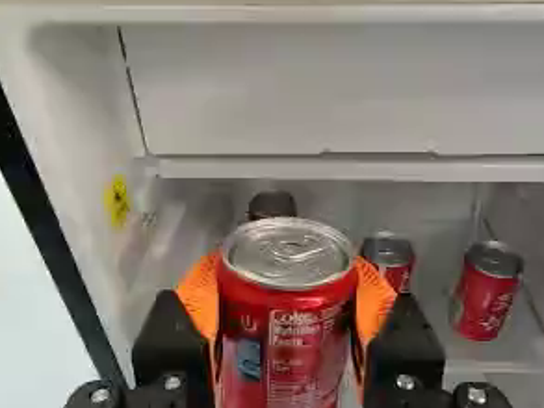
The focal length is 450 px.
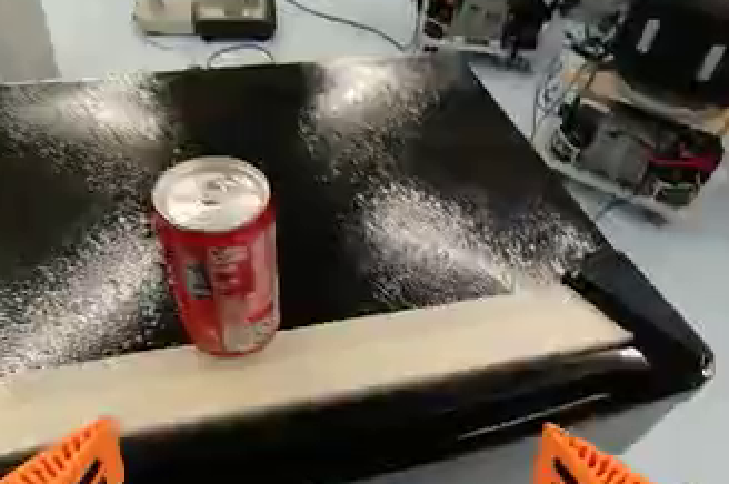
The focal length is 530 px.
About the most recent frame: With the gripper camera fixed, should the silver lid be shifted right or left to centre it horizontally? right
